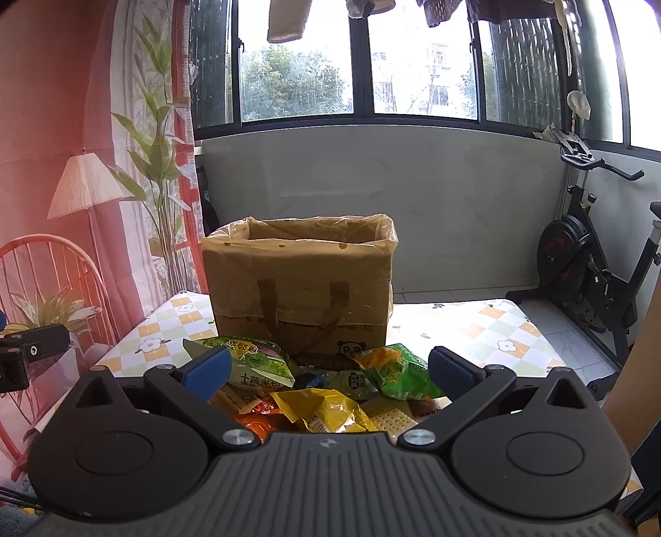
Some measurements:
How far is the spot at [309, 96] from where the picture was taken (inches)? 61.1 in.
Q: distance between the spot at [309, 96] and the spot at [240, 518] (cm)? 184.9 cm.
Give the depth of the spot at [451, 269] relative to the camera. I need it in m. 1.785 m.
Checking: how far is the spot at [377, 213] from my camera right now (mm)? 1661 mm.
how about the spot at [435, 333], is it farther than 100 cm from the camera No.
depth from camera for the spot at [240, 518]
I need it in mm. 35 mm.
